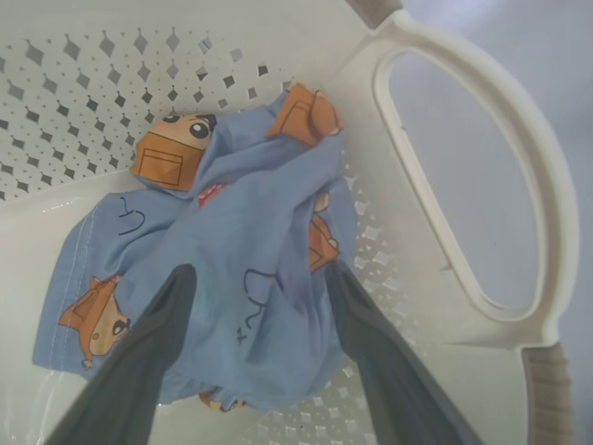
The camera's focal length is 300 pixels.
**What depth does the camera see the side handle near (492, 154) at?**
0.367m

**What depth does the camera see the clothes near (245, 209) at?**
0.104m

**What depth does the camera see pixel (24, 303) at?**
0.173m

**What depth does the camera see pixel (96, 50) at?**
0.121m

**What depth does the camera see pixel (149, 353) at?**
0.069m

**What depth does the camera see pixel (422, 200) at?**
0.110m

